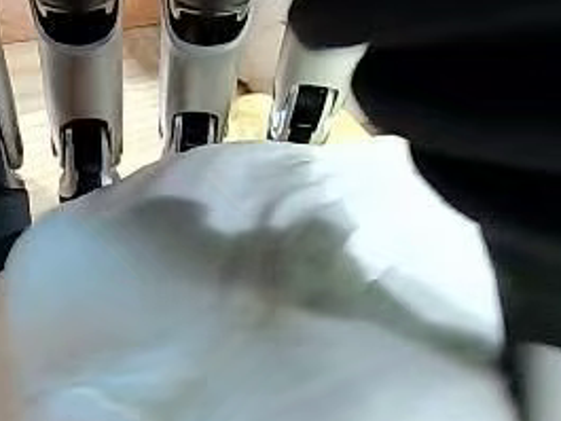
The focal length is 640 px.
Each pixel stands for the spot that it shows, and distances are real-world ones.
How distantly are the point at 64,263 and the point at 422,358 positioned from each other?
0.05m

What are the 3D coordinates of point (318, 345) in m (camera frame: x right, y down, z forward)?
(0.005, 0.017, 0.080)

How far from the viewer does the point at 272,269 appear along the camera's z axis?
3.44 inches

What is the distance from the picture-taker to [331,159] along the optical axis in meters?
0.10

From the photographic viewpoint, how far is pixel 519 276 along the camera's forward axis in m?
0.07

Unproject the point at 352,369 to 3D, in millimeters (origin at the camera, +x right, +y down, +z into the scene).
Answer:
(9, 19, 79)

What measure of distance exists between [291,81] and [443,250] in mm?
78

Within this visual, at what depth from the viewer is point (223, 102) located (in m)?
0.16

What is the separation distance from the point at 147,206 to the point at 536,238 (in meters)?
0.05

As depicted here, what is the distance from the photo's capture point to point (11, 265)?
0.296 feet

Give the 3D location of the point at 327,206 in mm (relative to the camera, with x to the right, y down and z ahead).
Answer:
(6, 0, 94)

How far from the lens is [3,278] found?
0.09m

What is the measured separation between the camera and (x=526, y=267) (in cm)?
7.0

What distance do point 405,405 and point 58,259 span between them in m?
0.05

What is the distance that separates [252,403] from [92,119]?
0.09 metres

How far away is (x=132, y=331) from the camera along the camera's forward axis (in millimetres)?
82

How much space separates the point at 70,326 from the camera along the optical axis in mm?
83
